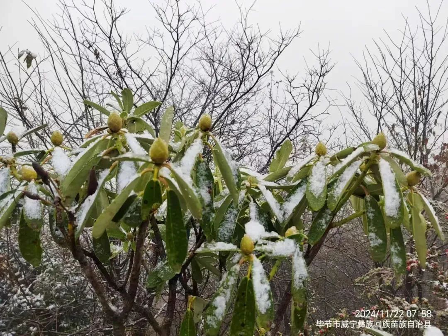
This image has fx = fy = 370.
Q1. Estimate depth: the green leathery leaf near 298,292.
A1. roughly 17.9 in

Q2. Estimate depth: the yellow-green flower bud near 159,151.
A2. roughly 15.8 in

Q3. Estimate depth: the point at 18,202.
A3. roughly 19.7 in

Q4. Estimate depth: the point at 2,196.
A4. roughly 19.8 in

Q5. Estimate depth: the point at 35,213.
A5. roughly 18.7 in

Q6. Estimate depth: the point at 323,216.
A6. roughly 21.6 in

